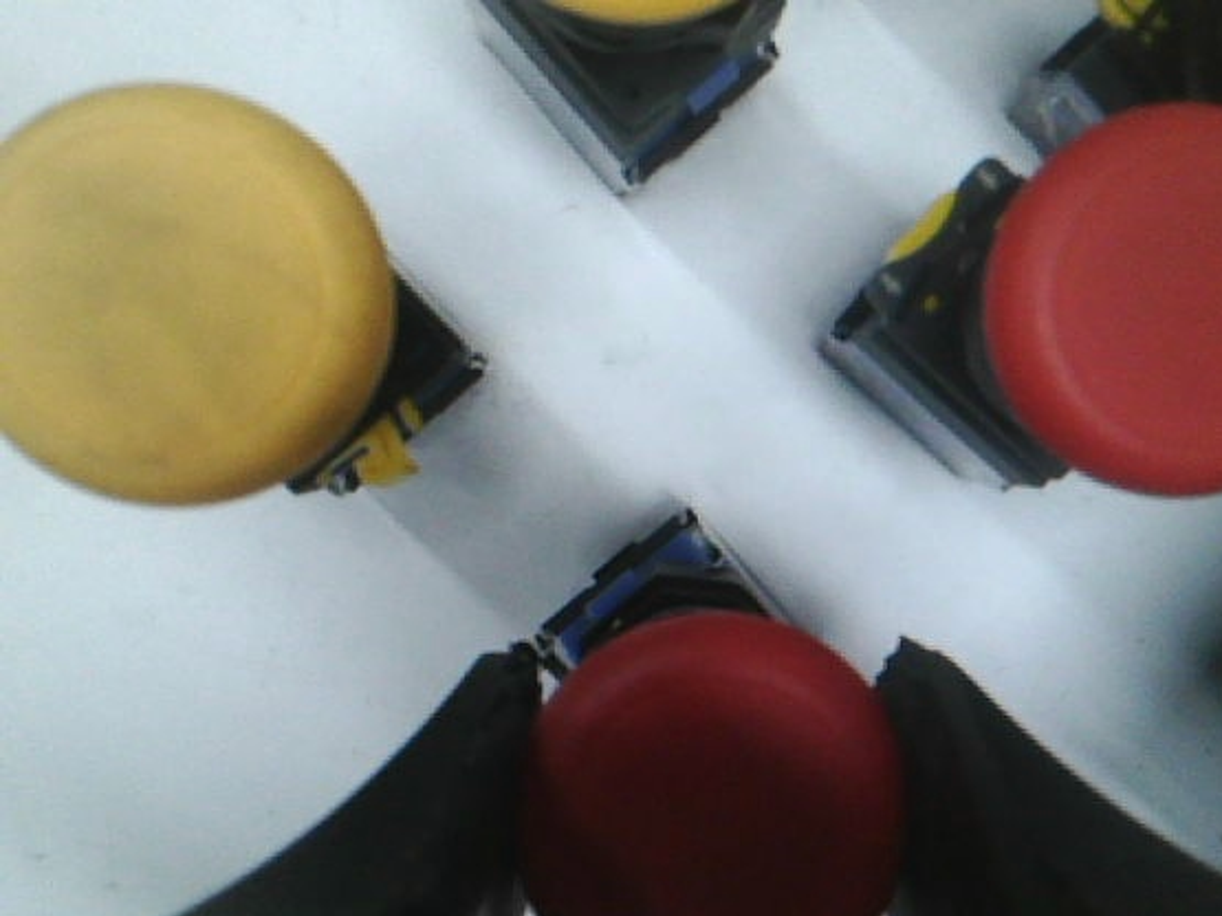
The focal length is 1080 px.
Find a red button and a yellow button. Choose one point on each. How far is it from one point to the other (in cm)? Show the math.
Red button: pixel (1181, 280), depth: about 10.2 cm
Yellow button: pixel (199, 307), depth: about 9.5 cm
Difference in the image plane: about 8.9 cm
Depth difference = 10.2 - 9.5 = 0.7 cm
Straight-line distance = sqrt(difference in the image plane^2 + depth difference^2) = sqrt(8.9^2 + 0.7^2) = 8.9 cm
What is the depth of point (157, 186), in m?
0.094
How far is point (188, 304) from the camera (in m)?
0.095
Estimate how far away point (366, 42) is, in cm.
16.7
